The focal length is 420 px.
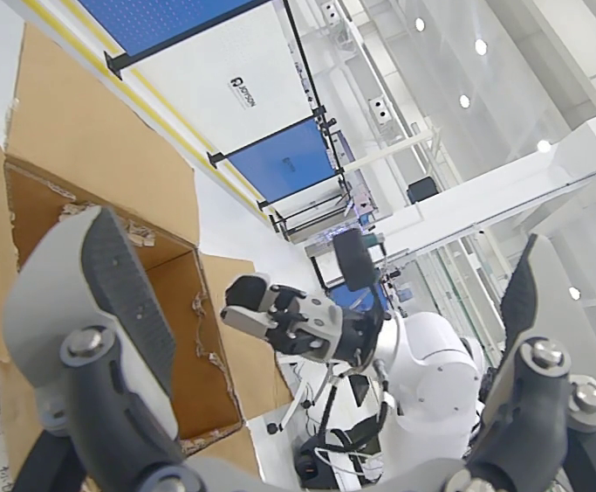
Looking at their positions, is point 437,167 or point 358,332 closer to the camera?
point 358,332

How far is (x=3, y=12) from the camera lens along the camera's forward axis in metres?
1.665

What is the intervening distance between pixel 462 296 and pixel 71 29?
7.212 m

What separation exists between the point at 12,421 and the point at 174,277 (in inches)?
13.19

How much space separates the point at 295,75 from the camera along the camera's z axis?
3044 mm

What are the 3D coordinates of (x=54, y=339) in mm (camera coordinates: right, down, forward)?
(-48, 18, 85)

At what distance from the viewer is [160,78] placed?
273.7cm

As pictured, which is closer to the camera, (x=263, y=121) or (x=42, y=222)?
(x=42, y=222)

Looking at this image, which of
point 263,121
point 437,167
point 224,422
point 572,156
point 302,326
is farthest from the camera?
point 437,167

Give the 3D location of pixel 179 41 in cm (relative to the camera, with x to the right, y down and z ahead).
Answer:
(-72.4, -124.1, 248.5)

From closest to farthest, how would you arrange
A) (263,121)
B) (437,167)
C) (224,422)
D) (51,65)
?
(51,65) < (224,422) < (263,121) < (437,167)

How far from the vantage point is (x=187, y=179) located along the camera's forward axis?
58.6 centimetres

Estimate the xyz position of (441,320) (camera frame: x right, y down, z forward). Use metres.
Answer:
(0.172, 0.089, 0.498)

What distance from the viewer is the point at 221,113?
3.249 metres

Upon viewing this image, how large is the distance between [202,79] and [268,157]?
49.49 inches

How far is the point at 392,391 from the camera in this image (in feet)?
1.545

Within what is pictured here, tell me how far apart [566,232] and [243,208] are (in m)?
5.467

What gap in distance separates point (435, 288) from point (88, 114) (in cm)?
793.7

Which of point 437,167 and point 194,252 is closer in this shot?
point 194,252

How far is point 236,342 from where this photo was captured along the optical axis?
0.582 meters

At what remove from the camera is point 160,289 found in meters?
0.576

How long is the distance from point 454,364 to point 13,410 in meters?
0.382

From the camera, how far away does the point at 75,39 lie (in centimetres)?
216.6
